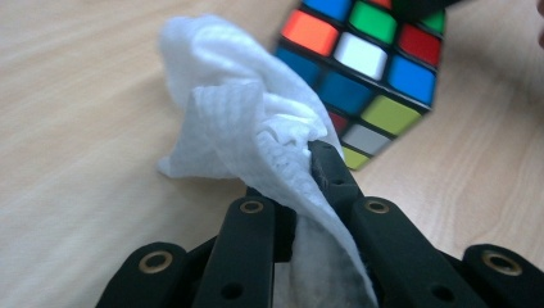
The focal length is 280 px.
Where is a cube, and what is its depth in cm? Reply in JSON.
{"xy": [374, 58], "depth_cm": 9.2}
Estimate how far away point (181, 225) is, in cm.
11.1
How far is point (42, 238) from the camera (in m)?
0.101
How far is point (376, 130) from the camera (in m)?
0.106
